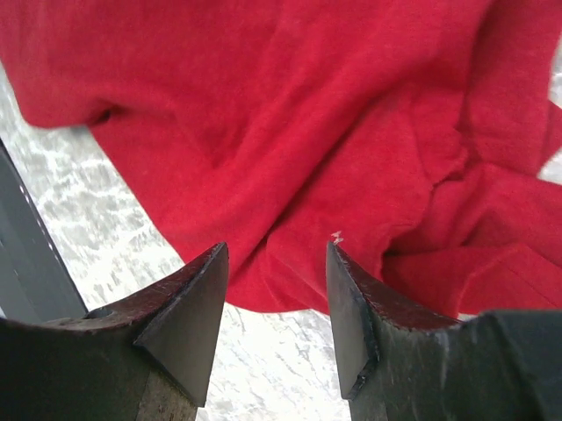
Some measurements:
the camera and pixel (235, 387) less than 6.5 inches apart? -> no
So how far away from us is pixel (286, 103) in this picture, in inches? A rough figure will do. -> 8
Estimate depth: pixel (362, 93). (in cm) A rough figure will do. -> 18
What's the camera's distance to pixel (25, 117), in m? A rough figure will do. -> 0.29
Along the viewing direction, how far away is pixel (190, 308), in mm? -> 93
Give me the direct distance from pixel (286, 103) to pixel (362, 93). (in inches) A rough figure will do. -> 2
